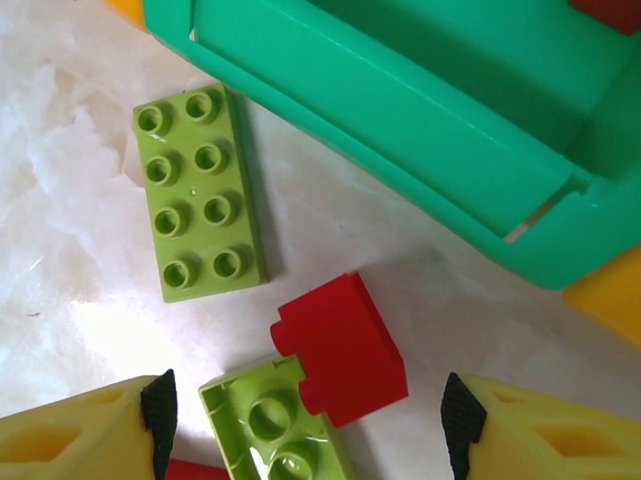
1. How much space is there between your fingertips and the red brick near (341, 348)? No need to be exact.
Around 15 mm, I'd say.
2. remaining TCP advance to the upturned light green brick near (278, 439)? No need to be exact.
It's 17 mm.
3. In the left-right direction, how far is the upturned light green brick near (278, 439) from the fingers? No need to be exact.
My estimate is 8 mm left.
